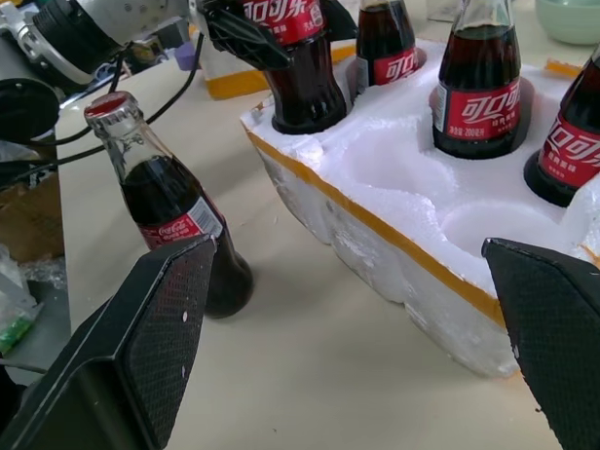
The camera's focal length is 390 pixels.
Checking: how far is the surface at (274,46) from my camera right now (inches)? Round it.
9 in
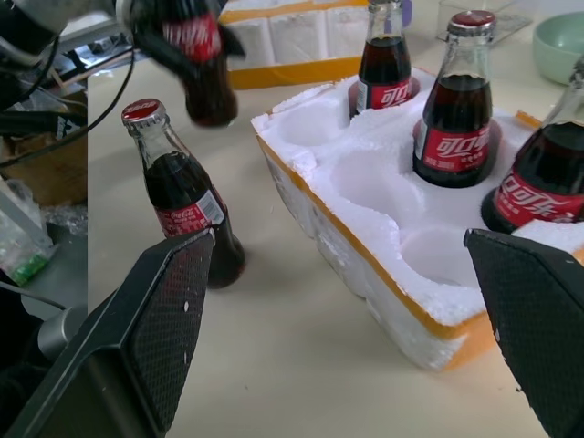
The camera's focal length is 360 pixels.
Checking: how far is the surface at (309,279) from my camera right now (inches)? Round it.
12 in
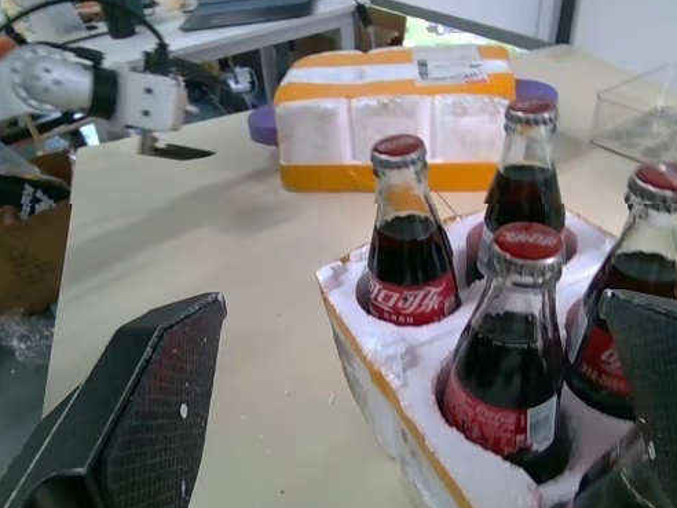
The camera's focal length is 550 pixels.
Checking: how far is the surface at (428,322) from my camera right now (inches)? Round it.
11 in
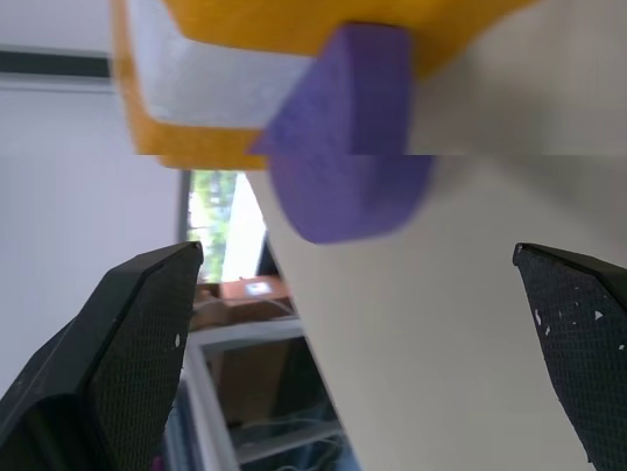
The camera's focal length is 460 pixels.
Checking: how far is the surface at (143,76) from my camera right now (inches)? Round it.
6 in
